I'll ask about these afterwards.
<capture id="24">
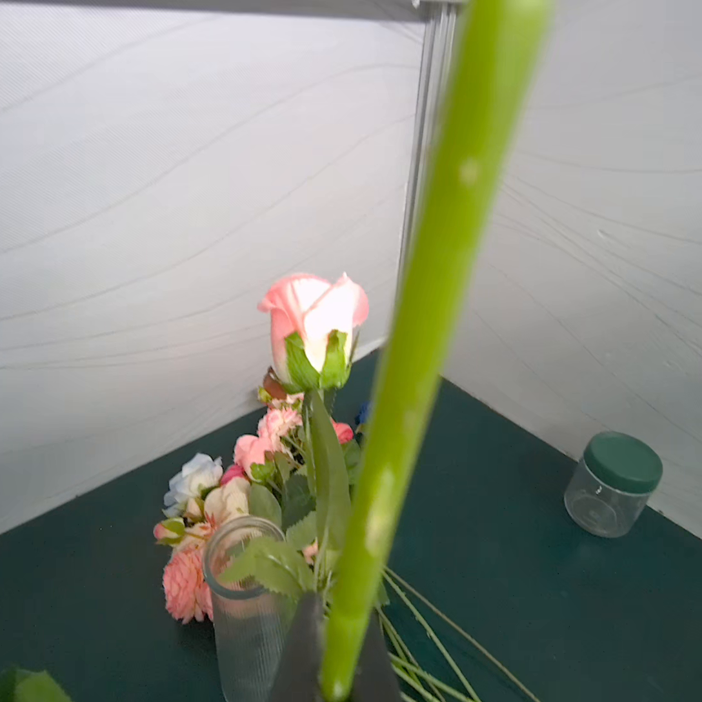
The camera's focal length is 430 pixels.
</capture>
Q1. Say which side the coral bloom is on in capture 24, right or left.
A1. left

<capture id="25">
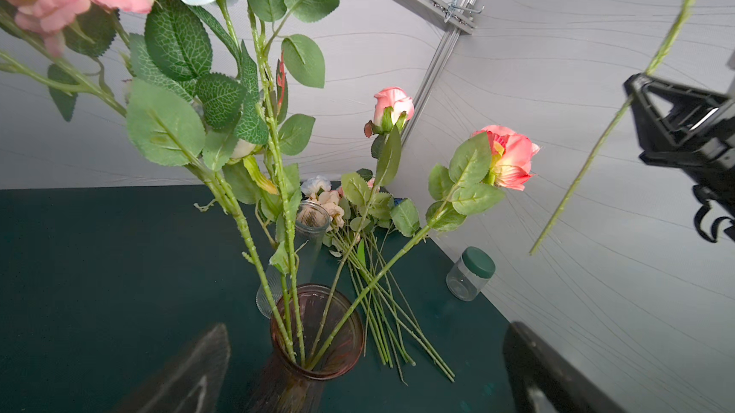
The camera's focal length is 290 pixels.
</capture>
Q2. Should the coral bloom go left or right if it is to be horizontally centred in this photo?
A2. left

